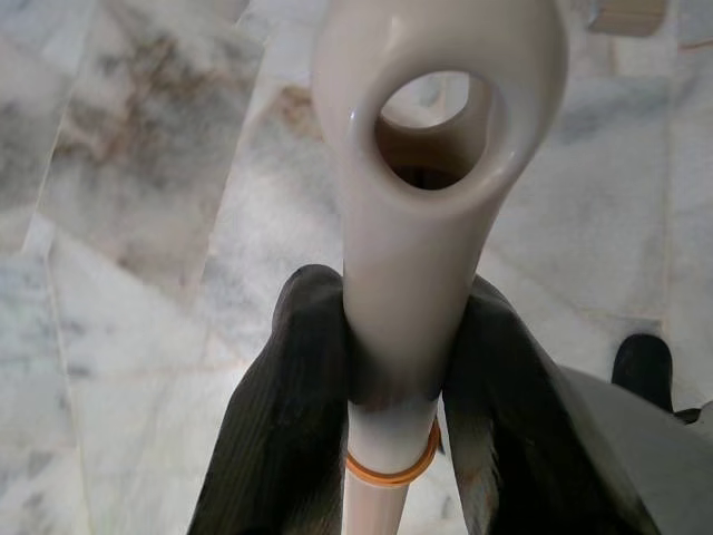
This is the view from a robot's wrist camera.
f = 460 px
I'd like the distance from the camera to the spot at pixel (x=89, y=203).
74.2 cm or so.
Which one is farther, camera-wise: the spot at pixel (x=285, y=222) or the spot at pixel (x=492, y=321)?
the spot at pixel (x=285, y=222)
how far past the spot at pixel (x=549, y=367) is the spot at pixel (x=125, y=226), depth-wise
Just about 66.2 cm.
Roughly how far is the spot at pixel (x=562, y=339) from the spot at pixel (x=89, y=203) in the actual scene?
Roughly 75.8 cm in a straight line.
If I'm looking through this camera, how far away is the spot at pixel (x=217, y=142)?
Somewhere near 71.4 cm.
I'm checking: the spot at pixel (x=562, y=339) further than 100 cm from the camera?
no
